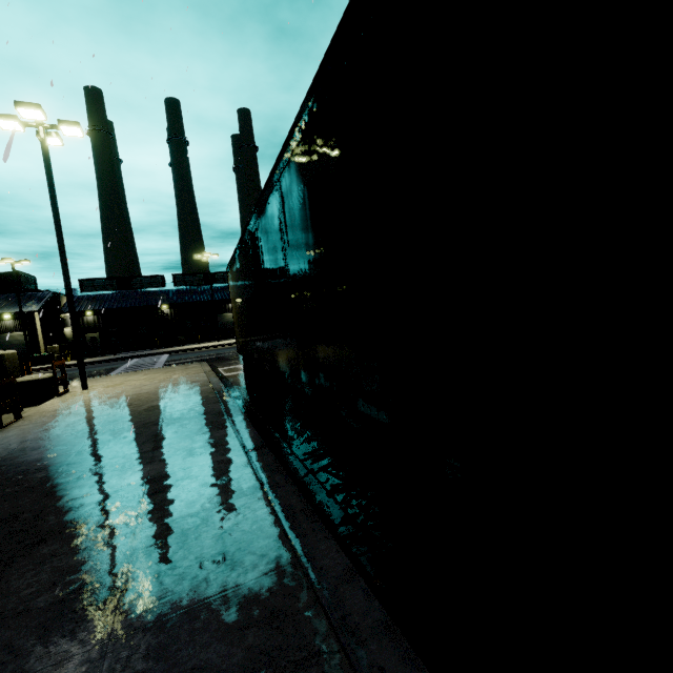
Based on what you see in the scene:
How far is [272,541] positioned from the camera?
2.89 meters

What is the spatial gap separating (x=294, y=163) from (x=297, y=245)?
0.81 m

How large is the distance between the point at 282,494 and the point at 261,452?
1.30 meters

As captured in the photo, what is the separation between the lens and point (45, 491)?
4.37 m

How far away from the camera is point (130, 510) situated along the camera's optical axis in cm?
366

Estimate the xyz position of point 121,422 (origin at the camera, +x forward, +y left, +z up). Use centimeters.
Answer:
(747, 477, -190)

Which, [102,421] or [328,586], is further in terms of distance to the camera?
[102,421]

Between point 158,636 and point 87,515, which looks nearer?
point 158,636

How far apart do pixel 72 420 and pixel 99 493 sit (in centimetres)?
537

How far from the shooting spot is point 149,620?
7.31 ft

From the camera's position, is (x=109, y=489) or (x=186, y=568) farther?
(x=109, y=489)

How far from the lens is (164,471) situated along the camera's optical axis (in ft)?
15.0

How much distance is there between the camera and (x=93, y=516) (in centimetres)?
362

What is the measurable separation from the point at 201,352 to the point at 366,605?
29.1 meters

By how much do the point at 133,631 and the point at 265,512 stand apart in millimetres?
1326

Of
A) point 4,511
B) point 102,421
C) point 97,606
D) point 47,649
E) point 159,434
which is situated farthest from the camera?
point 102,421

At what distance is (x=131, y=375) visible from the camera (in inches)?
619

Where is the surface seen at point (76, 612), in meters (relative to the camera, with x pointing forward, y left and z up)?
(2.37, 1.83, -1.94)

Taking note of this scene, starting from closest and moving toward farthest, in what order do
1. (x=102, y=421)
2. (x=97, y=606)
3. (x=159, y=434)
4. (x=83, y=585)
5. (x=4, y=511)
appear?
(x=97, y=606), (x=83, y=585), (x=4, y=511), (x=159, y=434), (x=102, y=421)

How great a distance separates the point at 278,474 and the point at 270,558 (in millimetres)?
1393

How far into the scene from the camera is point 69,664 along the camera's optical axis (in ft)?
6.54

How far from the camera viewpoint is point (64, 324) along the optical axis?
41250 mm

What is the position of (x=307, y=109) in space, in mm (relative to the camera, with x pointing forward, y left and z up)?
(2908, 250, 1958)
